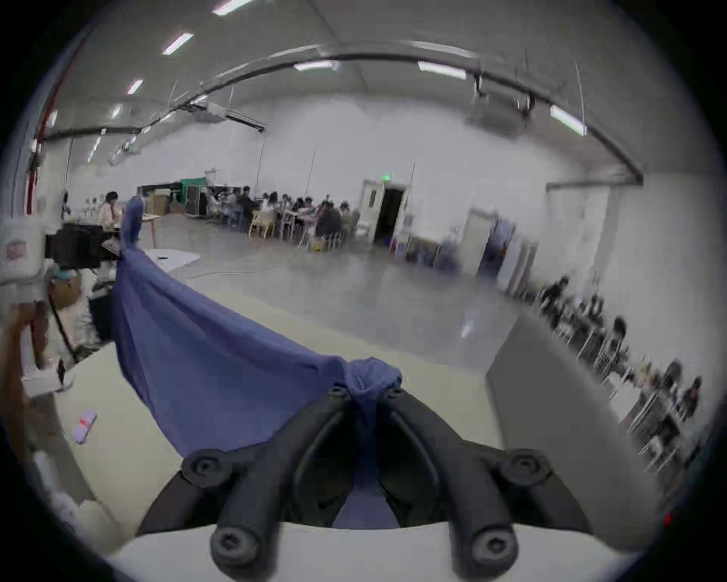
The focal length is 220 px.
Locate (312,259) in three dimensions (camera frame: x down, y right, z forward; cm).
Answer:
(-67.5, -109.3, 447.9)

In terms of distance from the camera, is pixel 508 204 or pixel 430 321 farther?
pixel 508 204

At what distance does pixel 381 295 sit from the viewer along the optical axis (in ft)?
11.552

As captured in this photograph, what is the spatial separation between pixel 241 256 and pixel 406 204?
505.4cm

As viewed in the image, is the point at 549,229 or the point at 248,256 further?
the point at 549,229

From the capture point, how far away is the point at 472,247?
635.2 centimetres

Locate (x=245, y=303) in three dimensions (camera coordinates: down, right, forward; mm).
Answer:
(84, -828, 1374)

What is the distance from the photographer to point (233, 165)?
7.209 m

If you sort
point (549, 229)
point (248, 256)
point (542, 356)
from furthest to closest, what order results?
point (549, 229)
point (248, 256)
point (542, 356)

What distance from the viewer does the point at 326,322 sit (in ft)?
7.718

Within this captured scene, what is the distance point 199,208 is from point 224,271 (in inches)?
225.24

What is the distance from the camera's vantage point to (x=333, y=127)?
19.935 ft

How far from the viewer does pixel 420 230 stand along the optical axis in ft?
21.628

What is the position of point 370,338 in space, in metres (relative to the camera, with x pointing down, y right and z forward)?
(0.503, 0.075, 2.286)

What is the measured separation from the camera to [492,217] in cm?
590.2

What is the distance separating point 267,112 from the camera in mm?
6240

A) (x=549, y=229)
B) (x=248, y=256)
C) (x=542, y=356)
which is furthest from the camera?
(x=549, y=229)

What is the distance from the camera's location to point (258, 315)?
1.285 meters

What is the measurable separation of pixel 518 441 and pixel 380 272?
169.39 inches

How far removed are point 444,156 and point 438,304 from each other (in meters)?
5.016

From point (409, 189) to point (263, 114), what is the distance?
6883mm

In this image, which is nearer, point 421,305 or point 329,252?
point 421,305

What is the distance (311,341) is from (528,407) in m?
1.161
